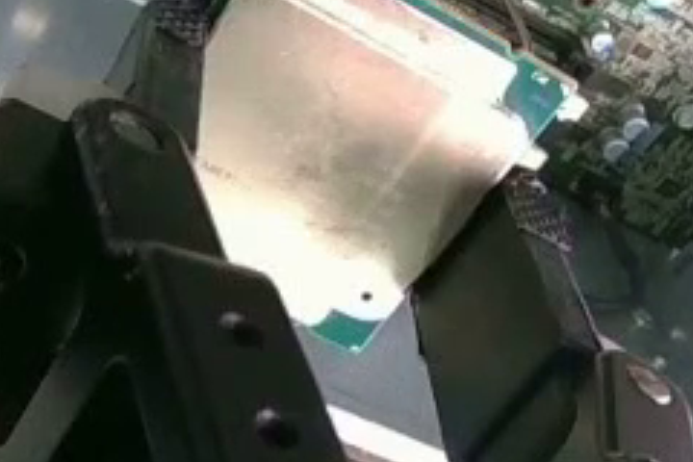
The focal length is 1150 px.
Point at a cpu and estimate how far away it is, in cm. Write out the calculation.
Pixel: (359, 142)
Edge pixels: (202, 68), (462, 219)
Size in pixels = √((462 − 202)² + (219 − 68)²) = 301 px
Actual size ≈ 4.1 cm
Distance = focal length × actual size ÷ size in pixels = 1150 × 4.1 ÷ 301 = 15.7 cm
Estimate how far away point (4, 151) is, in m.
0.114
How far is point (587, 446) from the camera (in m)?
0.111
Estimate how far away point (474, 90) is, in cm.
15.1
